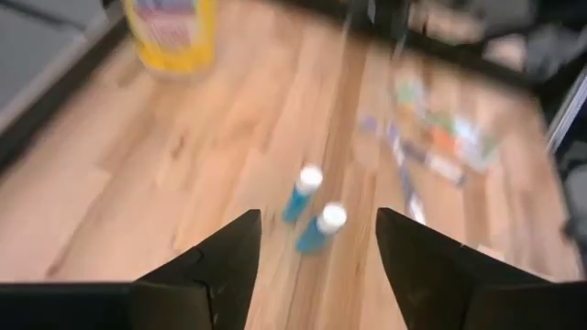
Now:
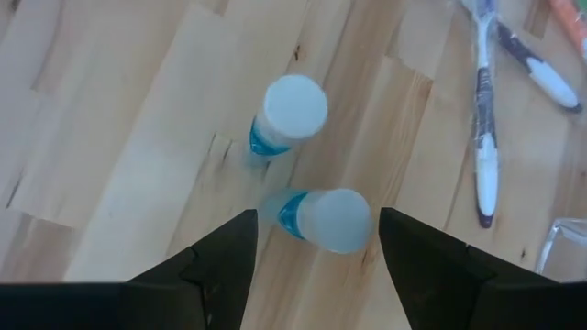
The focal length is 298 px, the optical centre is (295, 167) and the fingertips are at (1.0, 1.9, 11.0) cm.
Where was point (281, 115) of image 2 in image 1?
[305, 179]
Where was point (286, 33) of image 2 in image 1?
[296, 154]
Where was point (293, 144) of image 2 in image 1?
[313, 191]
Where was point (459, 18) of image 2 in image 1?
[383, 143]
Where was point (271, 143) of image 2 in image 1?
[300, 193]
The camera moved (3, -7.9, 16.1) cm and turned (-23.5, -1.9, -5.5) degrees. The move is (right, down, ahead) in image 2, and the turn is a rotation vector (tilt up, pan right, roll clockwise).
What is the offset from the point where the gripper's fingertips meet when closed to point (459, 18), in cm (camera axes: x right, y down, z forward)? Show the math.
In image 1: (383, 143)
Lens distortion: small
Without the rotation = (383, 143) rotated by (23.5, 1.9, 5.5) degrees = (414, 18)
Shift in x = 414 - 459 = -45 px
Pixels from centre = 414 - 295 = 119 px
Depth = (focal length * move right - pixels from centre * move ahead) / shift = (298 * 3 - 119 * 16.1) / (-45) = (894 - 1915.9) / (-45) = -1021.9 / (-45) = 22.7 cm
Right of the camera ≈ 12.7 cm
Down from the camera ≈ -11.5 cm
From the fingertips = (right, down, depth) - fingertips = (12.7, -11.5, 22.7) - (1.0, 1.9, 11.0) = (11.7, -13.4, 11.7) cm
Between the fingers? no
